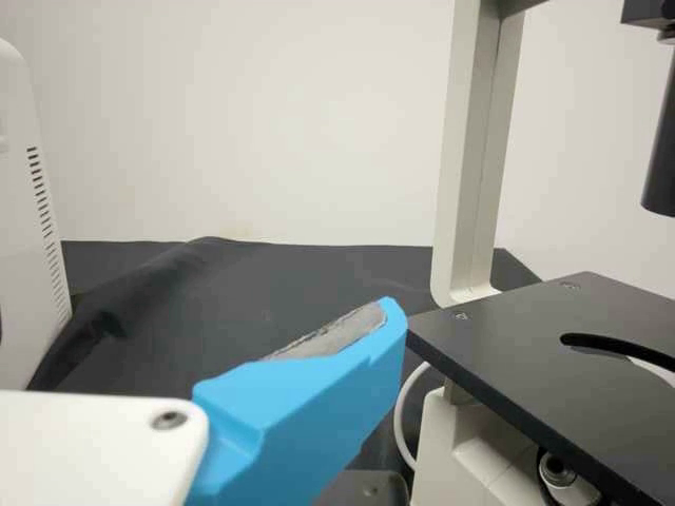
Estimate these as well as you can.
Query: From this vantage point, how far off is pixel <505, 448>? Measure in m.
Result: Around 0.327 m
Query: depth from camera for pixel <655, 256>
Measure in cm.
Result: Around 114.5 cm
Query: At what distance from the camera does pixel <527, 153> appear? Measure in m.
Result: Around 1.104 m
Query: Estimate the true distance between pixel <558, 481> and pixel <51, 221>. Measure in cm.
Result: Around 63.4 cm
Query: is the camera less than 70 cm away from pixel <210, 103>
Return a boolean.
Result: False
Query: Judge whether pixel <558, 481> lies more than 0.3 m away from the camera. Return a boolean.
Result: False
